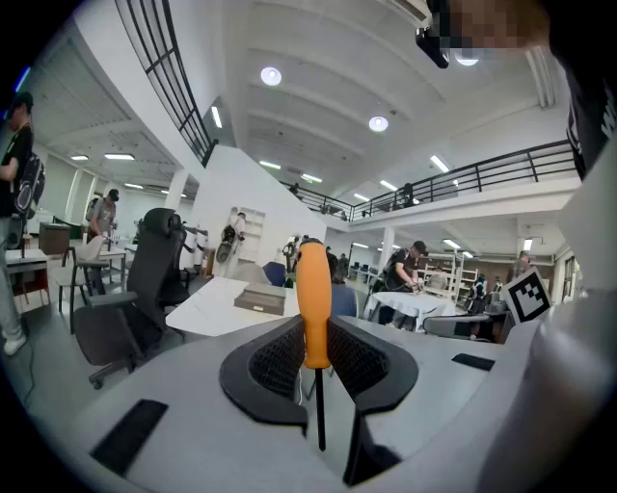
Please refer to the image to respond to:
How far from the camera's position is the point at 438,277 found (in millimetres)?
3193

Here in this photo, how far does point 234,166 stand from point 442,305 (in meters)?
5.23

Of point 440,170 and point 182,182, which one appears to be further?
point 440,170

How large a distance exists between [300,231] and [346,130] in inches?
170.60

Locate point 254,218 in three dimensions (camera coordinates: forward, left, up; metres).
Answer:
(3.626, 1.516, 0.724)

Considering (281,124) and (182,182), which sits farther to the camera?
(281,124)

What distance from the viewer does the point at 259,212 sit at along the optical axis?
3.69 metres

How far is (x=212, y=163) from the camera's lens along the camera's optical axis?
3384 millimetres

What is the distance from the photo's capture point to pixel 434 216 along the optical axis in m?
2.87

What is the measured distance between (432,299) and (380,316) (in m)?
0.85

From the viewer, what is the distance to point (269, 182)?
3.87 metres

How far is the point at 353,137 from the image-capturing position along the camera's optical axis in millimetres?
4837

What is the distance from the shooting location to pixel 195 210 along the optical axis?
3.22 m

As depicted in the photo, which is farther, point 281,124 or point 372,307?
point 281,124

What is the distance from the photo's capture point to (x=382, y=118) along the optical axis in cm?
288.8

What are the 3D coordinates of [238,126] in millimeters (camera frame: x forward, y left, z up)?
(4303, 2812, 4583)

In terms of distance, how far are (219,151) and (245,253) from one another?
10.447 feet

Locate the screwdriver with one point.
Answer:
(313, 298)
